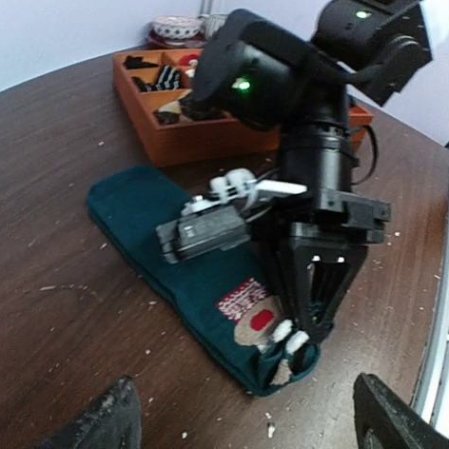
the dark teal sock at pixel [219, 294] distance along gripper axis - 0.133 metres
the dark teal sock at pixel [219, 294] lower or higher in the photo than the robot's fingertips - higher
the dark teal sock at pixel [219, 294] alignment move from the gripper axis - left: 0.022 metres, down: 0.058 metres
